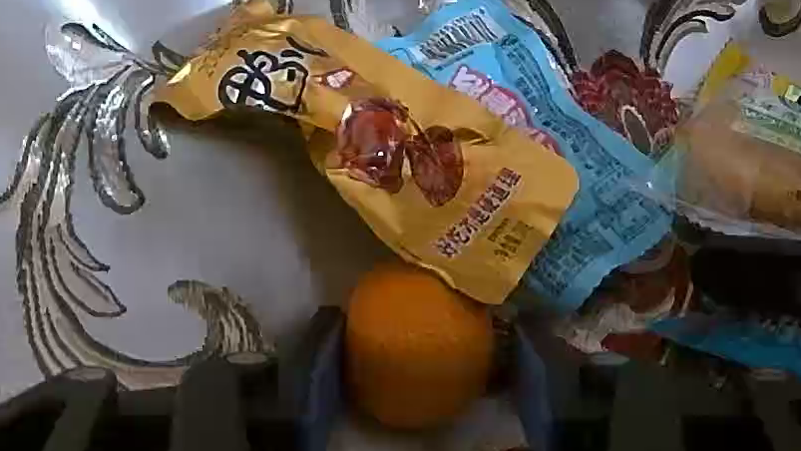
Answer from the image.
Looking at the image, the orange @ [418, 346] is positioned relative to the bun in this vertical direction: down.
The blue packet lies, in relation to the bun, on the left side of it in the image.
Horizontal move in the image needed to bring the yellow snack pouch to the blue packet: right.
